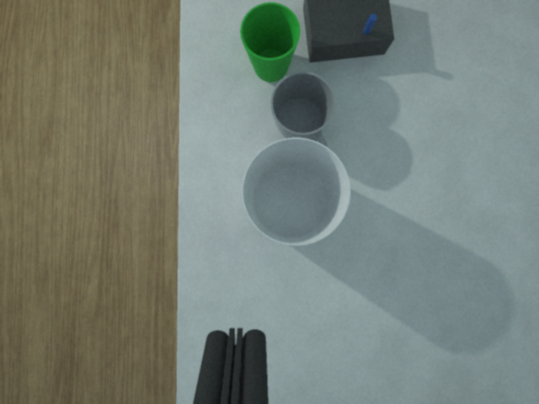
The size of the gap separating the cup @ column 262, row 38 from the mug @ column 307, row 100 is 0.8 inches.
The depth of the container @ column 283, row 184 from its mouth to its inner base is 5.5 inches.
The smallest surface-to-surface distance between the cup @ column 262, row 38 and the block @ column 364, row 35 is 1.1 inches.
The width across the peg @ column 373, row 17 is 0.4 inches.
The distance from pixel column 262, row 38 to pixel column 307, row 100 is 4.6 inches.
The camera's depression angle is 86 degrees.
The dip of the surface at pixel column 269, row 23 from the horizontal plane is 83 degrees.
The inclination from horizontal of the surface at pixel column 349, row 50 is 90 degrees.
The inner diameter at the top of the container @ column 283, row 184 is 4.8 inches.
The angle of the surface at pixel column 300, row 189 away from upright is 90 degrees.
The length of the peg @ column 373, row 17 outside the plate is 1.3 inches.
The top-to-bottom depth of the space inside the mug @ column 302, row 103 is 2.8 inches.
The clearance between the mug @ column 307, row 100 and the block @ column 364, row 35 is 2.2 inches.
